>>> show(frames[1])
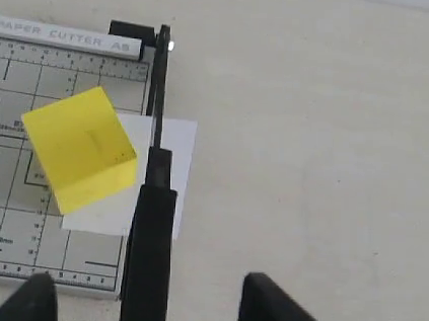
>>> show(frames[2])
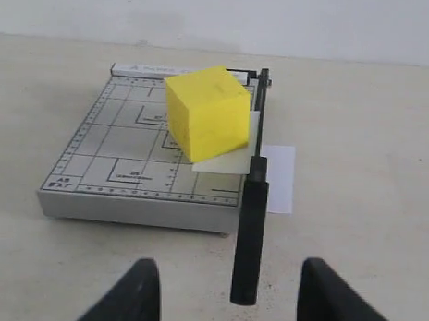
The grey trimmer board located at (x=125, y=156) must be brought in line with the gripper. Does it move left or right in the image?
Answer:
Right
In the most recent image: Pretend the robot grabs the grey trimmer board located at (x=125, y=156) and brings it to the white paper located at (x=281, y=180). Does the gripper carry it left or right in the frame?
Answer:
Right
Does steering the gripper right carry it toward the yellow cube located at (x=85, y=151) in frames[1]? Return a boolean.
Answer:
False
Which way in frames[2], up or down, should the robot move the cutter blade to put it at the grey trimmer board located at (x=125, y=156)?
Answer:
Up
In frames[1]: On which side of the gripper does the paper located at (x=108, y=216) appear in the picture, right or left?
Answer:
Left
